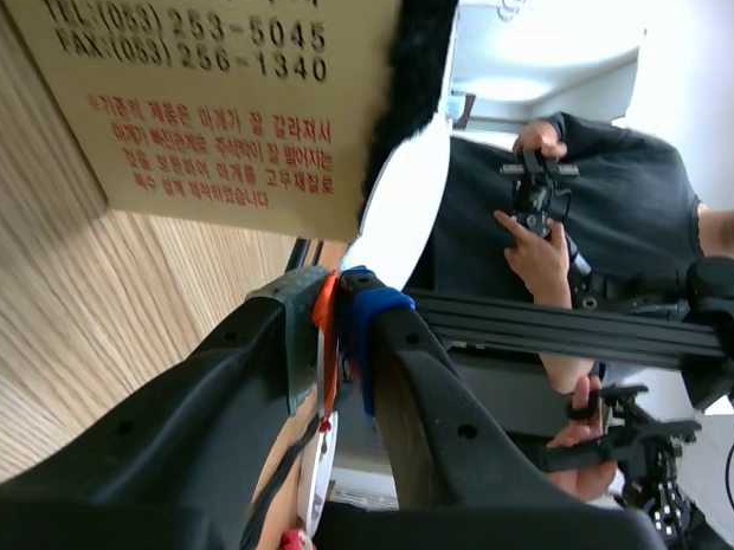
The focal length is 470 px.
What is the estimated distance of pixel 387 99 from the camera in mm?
118

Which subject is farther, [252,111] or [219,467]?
[252,111]

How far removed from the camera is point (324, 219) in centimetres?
15.5

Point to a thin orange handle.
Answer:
(327, 360)

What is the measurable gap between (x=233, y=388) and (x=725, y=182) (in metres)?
2.924

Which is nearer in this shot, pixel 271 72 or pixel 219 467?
pixel 219 467

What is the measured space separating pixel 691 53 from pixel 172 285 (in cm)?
280.7

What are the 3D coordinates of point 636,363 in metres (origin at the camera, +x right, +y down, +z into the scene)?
(0.457, 0.151, 0.768)

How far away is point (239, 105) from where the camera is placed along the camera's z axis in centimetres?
12.7

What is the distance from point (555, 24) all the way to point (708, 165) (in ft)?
3.478

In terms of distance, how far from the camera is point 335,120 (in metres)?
0.125

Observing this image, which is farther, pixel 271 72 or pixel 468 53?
pixel 468 53

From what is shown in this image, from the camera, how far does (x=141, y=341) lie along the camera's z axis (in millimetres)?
205

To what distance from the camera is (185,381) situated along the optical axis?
71 mm

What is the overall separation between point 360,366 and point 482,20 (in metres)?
2.701

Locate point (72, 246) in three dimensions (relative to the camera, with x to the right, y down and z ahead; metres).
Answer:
(-0.099, -0.010, 0.157)

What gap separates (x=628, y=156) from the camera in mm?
972

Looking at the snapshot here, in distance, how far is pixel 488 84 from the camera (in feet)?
8.860
